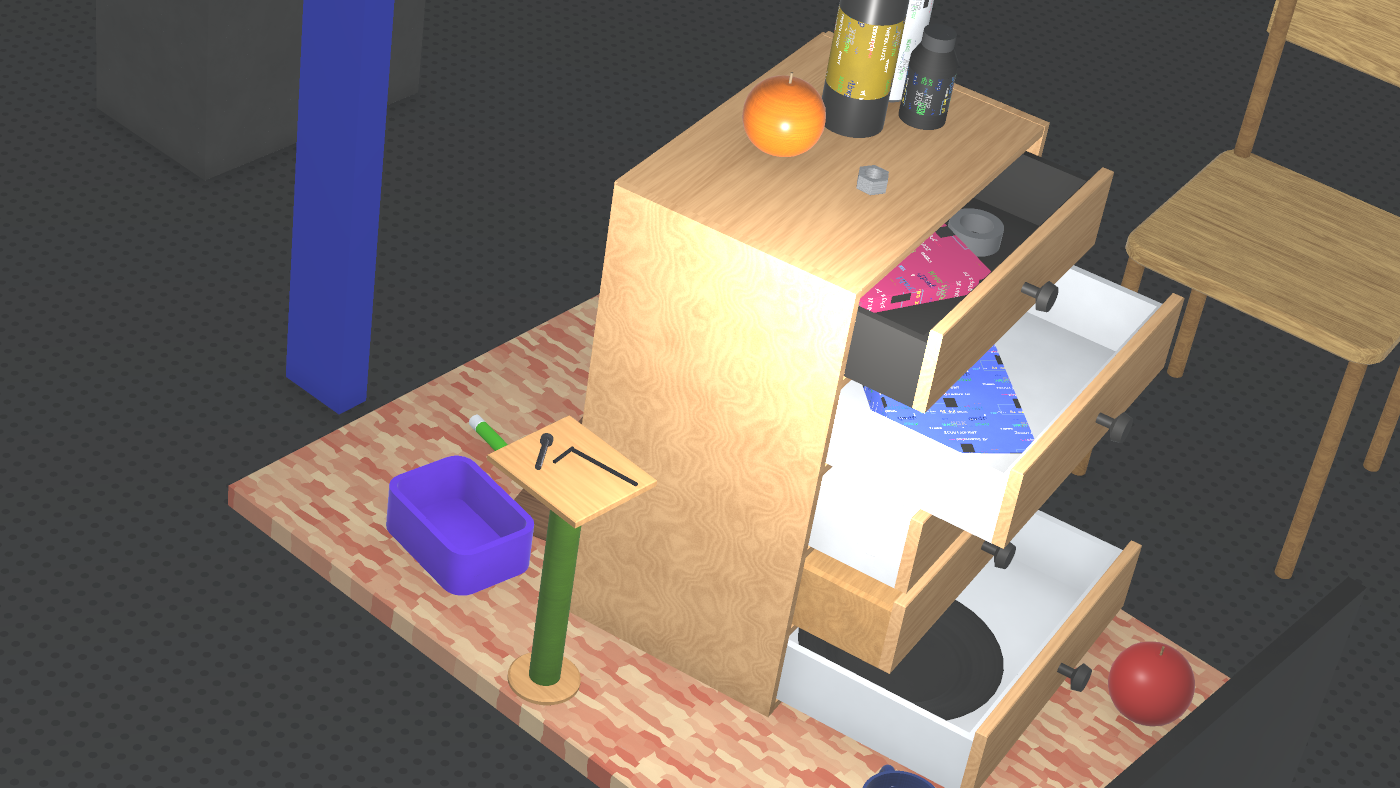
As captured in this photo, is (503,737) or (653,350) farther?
(503,737)

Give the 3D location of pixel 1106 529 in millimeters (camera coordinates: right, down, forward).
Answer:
(662, 221, 4162)

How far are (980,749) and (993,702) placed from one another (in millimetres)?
149

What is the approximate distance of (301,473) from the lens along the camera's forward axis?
257.5 centimetres

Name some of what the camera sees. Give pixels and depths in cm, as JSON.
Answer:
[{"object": "bottle", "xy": [930, 79], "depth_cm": 229.5}, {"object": "nut", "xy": [872, 180], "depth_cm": 221.8}]

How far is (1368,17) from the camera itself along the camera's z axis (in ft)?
13.241

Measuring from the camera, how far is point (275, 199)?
460.3 cm

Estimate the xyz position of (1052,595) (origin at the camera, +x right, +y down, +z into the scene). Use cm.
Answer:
(35.3, 20.2, 256.1)

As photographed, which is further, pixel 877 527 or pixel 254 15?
pixel 254 15

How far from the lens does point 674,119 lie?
197.44 inches

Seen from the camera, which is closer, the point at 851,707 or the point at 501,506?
the point at 851,707

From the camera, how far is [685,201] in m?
2.176

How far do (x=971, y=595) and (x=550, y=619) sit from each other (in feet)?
1.525

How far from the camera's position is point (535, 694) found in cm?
235.5

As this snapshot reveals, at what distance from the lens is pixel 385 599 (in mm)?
2443

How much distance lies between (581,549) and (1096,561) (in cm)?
52.3

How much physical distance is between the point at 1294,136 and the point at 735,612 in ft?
10.732

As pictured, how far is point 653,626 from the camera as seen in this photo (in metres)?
2.410
